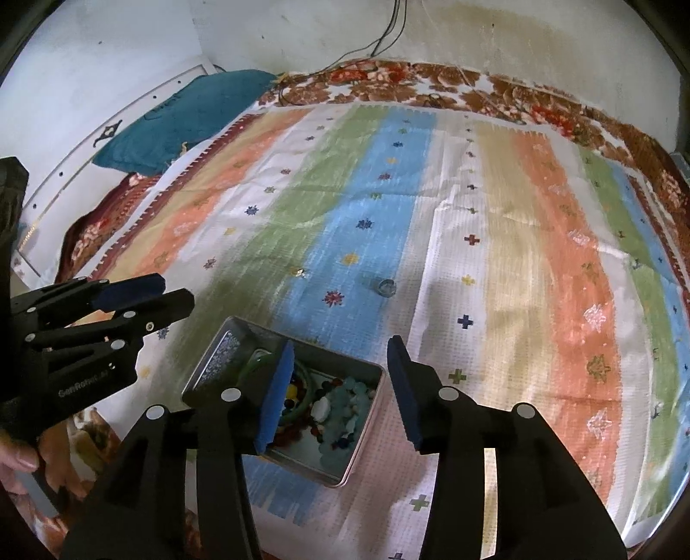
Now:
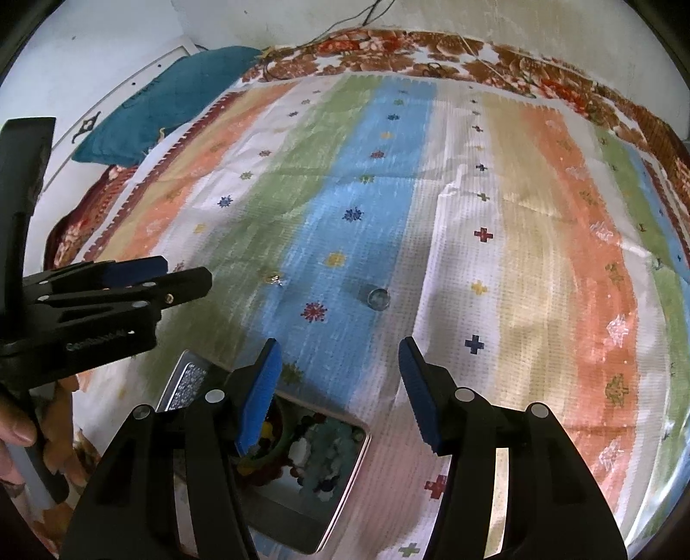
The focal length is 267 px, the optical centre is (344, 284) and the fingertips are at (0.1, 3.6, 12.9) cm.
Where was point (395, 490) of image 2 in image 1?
[404, 445]
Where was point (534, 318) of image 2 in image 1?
[516, 305]
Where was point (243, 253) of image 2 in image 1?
[271, 252]
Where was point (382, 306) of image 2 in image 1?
[389, 293]
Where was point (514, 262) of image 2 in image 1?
[497, 261]
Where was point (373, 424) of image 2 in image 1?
[384, 386]
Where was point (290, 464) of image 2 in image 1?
[311, 422]
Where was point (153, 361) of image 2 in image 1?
[183, 339]
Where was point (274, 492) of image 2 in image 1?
[295, 451]
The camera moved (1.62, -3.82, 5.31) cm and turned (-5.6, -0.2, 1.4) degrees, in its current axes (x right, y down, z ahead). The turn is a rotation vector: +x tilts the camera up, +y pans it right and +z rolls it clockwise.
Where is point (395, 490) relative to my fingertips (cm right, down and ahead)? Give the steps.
Same point in image 1: (404, 445)
Lens distortion: too large to triangulate
Depth by eye ≈ 14.9 cm
Right of the camera ≈ 3.7 cm
Down from the camera ≈ 15.0 cm
Offset = (right, down, depth) − fingertips = (3.7, 15.0, 14.9) − (0.1, 3.6, 12.9) = (3.6, 11.4, 2.0) cm
Between the fingers? no
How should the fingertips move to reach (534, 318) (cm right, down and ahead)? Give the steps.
Same point in image 1: (516, 305)
Lens distortion: too large to triangulate
Depth by eye ≈ 19.8 cm
Right of the camera ≈ 17.5 cm
Down from the camera ≈ 3.2 cm
Offset = (right, down, depth) − fingertips = (17.5, 3.2, 19.8) − (0.1, 3.6, 12.9) = (17.4, -0.4, 6.9) cm
Between the fingers? no
